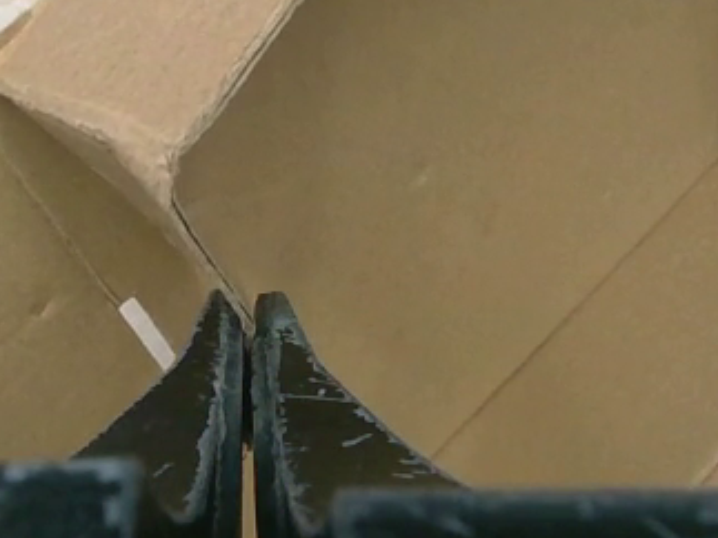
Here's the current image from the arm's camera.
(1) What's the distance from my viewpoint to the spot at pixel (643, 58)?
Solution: About 27.0 cm.
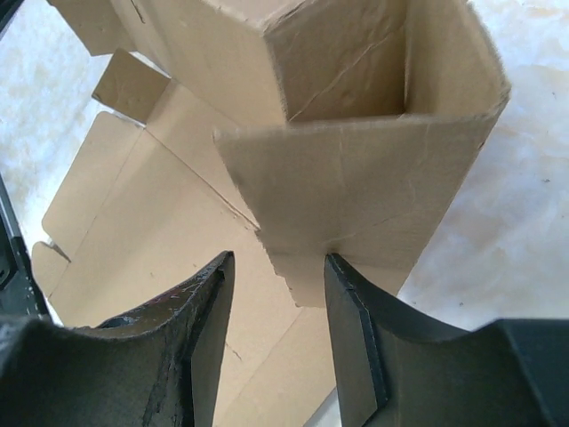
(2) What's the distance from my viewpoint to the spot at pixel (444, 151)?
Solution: About 8.7 cm.
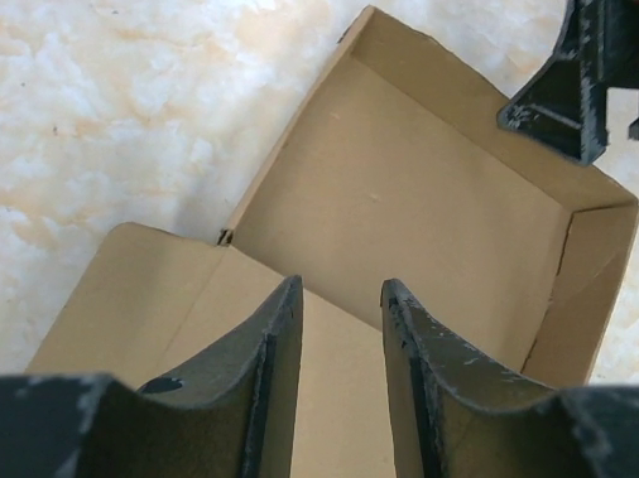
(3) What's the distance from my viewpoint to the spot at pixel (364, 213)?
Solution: About 36.4 cm.
